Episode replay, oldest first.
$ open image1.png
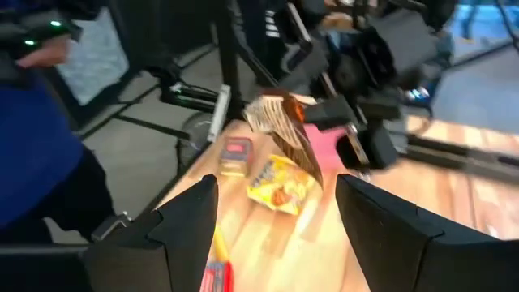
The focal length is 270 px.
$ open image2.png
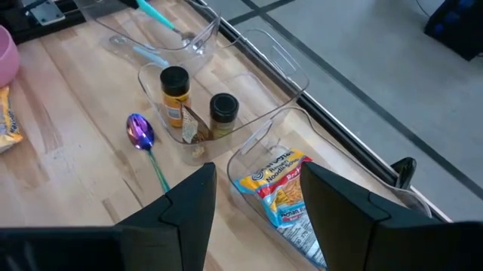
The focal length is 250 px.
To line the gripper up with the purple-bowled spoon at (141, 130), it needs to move 0.18 metres to the left.
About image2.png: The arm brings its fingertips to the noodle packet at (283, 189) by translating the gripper 0.05 metres to the right, 0.15 metres down and 0.21 metres forward.
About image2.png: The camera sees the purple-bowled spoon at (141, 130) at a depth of 0.42 metres.
